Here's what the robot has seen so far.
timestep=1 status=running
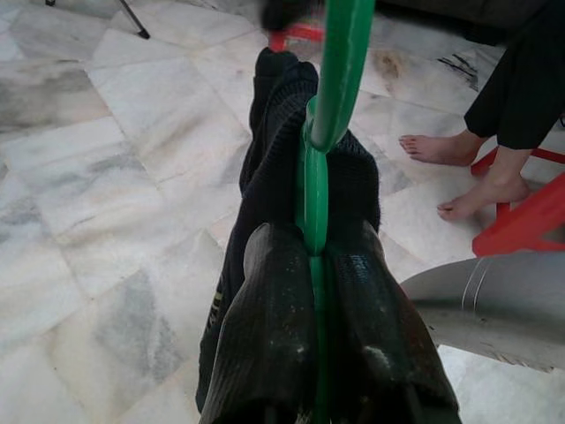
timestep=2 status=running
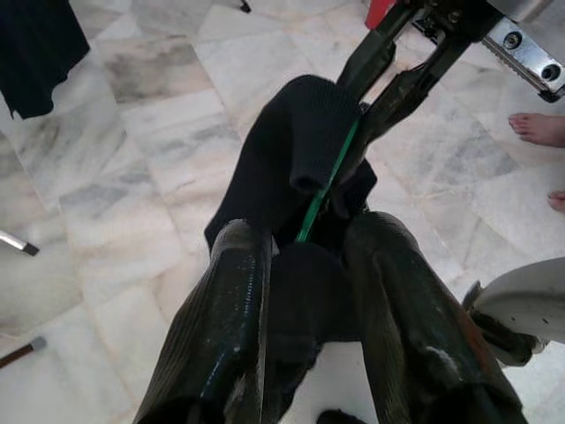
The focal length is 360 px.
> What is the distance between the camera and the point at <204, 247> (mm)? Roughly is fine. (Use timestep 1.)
896 mm
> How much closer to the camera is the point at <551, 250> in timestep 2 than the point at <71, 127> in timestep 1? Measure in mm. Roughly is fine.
140 mm
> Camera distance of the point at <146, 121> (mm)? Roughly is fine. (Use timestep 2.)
1059 mm
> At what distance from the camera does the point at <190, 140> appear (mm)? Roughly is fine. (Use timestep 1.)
1043 mm
